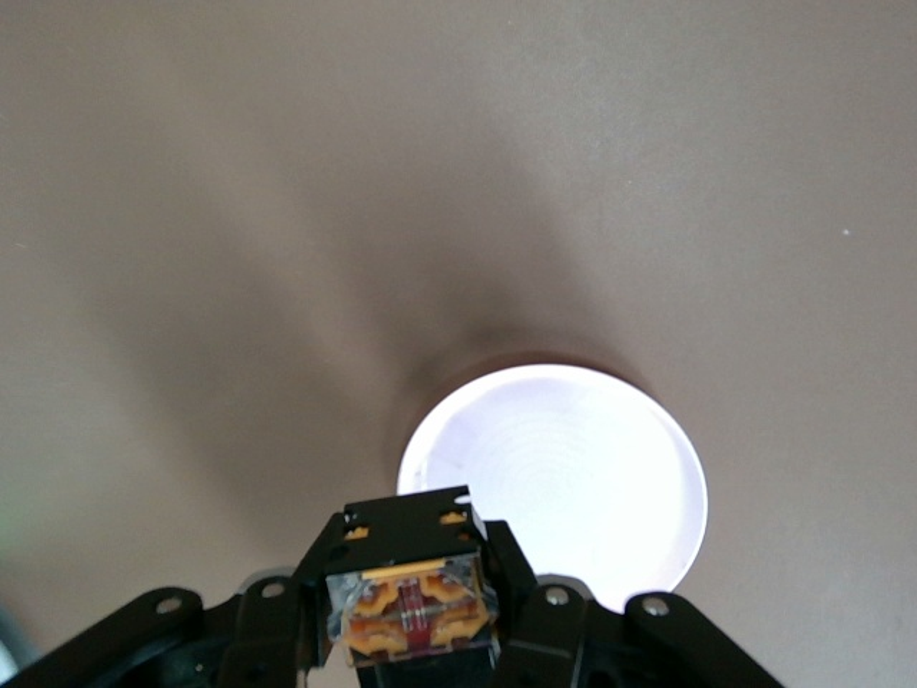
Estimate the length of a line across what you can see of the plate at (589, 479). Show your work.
Actual size ~ 17.3 cm
Opposite edges: (445, 399), (699, 546)
Size in the image = sqrt((699 - 445)**2 + (546 - 399)**2) = 293 px
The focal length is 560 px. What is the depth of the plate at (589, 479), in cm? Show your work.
Depth = focal length * actual size / size in the image = 560 * 17.3 / 293 = 33.1 cm
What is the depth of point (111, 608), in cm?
43.0
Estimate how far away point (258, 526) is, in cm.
38.7
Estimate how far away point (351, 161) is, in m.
0.306
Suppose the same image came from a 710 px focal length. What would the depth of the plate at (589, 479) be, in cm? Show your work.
Depth = focal length * actual size / size in the image = 710 * 17.3 / 293 = 41.9 cm
